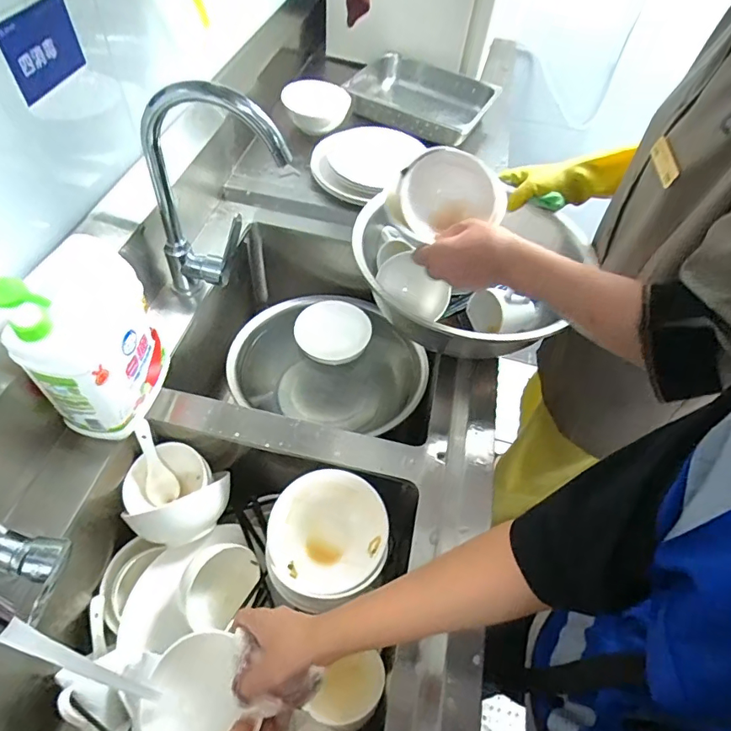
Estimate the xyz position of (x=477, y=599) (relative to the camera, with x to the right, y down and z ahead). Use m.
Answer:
(0.090, 0.188, 0.383)

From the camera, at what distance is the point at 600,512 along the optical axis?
323 mm

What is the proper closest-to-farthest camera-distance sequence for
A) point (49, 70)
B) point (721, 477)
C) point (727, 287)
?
point (721, 477)
point (727, 287)
point (49, 70)

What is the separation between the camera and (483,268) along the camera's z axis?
538 mm

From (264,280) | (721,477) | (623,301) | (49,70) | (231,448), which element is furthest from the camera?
(264,280)

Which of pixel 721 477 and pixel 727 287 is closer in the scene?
pixel 721 477

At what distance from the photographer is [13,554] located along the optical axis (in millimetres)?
471

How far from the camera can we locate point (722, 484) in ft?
0.774

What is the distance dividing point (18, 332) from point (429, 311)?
0.512 m

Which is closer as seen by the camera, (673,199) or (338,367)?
(673,199)

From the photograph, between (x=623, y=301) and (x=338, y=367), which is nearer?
(x=623, y=301)

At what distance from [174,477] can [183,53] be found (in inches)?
25.39

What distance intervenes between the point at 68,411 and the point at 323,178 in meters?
0.617

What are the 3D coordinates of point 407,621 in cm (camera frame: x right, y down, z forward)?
(3.5, 21.3, 39.7)

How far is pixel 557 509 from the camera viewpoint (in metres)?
0.352

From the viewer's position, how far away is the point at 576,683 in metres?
0.434

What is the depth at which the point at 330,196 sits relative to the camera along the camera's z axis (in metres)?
0.920

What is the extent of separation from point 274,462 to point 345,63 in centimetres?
105.7

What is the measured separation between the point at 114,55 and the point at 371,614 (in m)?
0.840

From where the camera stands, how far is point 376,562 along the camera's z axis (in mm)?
608

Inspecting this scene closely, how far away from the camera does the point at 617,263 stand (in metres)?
0.629

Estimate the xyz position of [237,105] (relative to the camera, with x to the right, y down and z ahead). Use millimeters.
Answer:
(-143, -291, 535)

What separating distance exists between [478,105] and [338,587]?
1132 millimetres
